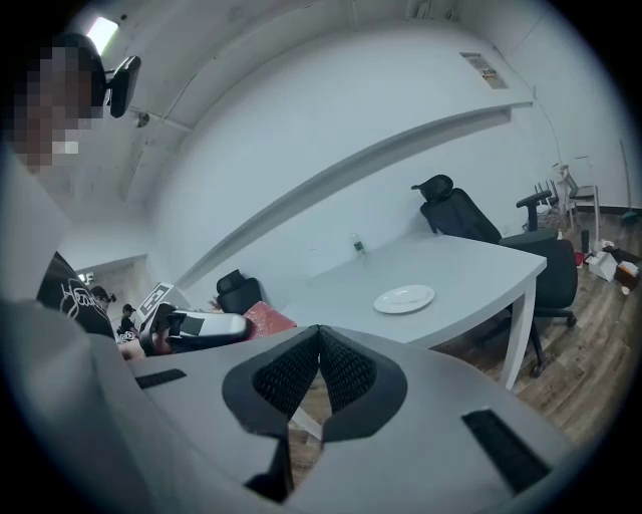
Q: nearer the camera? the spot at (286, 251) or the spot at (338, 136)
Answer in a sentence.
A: Between the spot at (286, 251) and the spot at (338, 136), the one that comes first in depth is the spot at (338, 136).
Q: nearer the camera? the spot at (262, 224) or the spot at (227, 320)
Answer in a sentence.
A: Between the spot at (262, 224) and the spot at (227, 320), the one that comes first in depth is the spot at (227, 320).
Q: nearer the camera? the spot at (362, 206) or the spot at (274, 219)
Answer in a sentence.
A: Between the spot at (362, 206) and the spot at (274, 219), the one that comes first in depth is the spot at (362, 206).
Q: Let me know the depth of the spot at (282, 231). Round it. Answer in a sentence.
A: The spot at (282, 231) appears at a camera distance of 1.4 metres.
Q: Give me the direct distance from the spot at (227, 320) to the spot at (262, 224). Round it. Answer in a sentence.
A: Measured point to point, the spot at (227, 320) and the spot at (262, 224) are 1.4 metres apart.
